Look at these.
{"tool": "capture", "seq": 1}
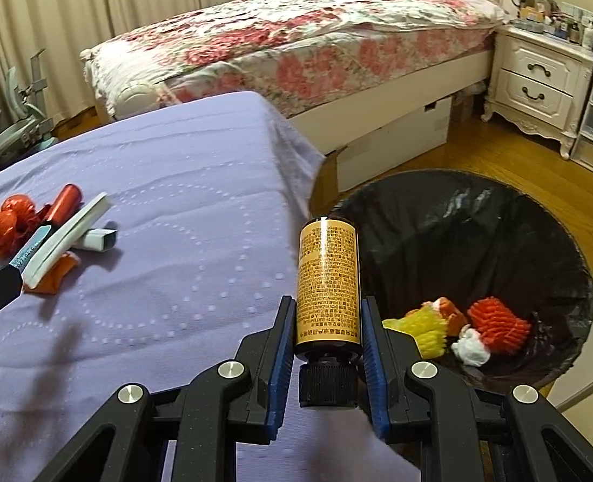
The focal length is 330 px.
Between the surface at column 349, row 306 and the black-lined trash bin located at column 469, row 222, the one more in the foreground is the surface at column 349, row 306.
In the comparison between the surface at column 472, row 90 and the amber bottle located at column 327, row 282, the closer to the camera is the amber bottle located at column 327, row 282.
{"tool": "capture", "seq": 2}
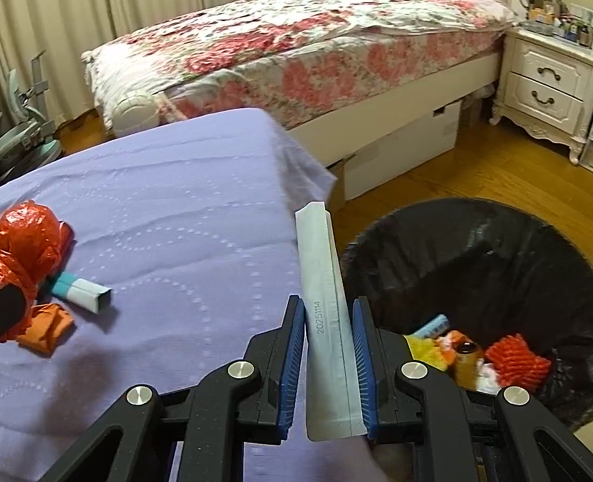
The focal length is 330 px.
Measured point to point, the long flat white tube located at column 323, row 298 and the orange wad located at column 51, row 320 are 19.0 centimetres apart.
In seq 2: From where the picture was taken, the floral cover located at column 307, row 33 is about 70.8 centimetres away.
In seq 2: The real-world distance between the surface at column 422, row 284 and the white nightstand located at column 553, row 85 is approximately 151.1 centimetres.
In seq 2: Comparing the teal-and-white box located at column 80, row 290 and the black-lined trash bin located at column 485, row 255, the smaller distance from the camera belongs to the teal-and-white box.
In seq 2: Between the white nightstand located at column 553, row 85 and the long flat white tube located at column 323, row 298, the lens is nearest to the long flat white tube.
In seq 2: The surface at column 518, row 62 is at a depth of 117.0 centimetres.
